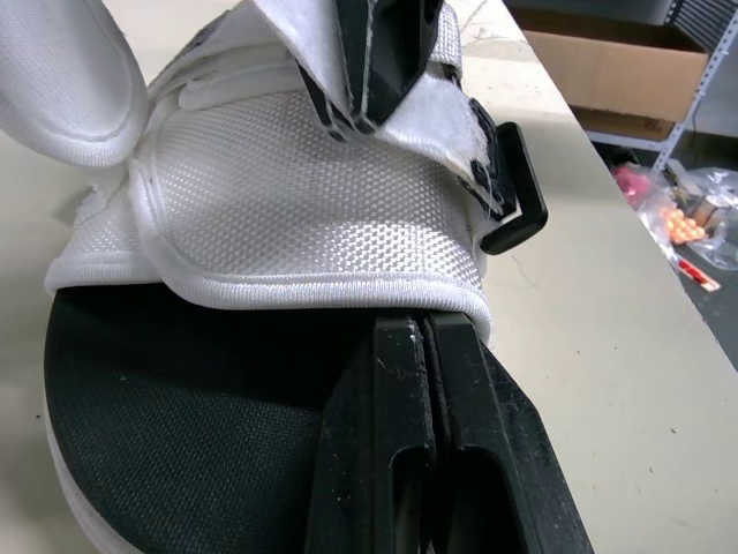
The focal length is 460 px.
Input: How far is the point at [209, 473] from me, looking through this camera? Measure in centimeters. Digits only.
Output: 8.2
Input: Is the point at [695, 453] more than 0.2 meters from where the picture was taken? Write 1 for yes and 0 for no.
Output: 0
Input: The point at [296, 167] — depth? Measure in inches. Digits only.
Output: 3.6
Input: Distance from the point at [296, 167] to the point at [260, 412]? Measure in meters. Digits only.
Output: 0.049
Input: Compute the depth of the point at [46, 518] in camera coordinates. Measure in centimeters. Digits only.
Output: 8.8
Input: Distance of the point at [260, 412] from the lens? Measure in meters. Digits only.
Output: 0.091
